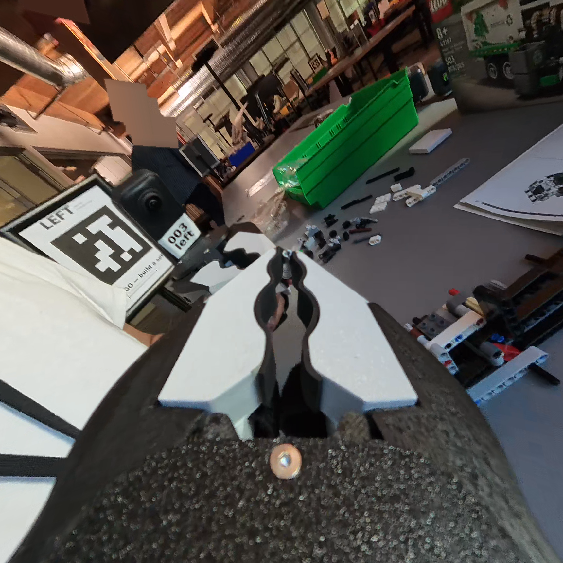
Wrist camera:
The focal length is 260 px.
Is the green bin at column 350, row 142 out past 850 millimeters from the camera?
No
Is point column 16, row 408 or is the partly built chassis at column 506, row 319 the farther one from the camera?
Point column 16, row 408
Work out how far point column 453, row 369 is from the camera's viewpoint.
16.1 centimeters
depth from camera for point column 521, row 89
33.2 centimeters
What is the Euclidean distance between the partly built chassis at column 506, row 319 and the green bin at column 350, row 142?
46.8 centimeters
